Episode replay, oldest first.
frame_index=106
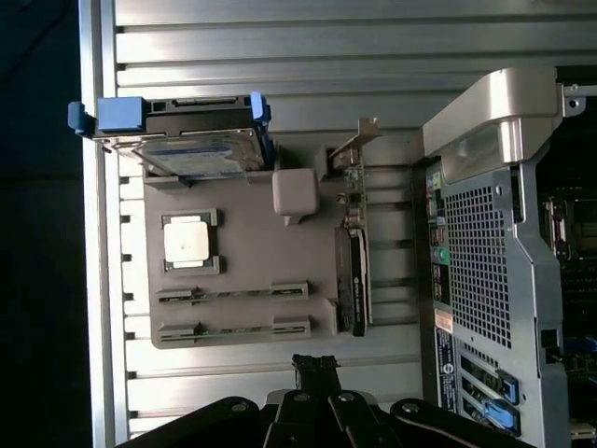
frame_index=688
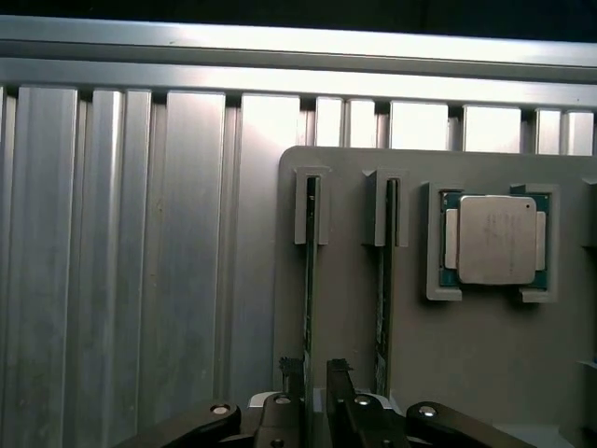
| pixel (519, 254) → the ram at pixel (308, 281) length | 0.102 m |
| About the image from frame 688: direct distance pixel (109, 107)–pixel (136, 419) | 0.169 m |
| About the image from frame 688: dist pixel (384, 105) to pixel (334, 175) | 0.050 m |
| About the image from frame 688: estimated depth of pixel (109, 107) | 0.197 m |
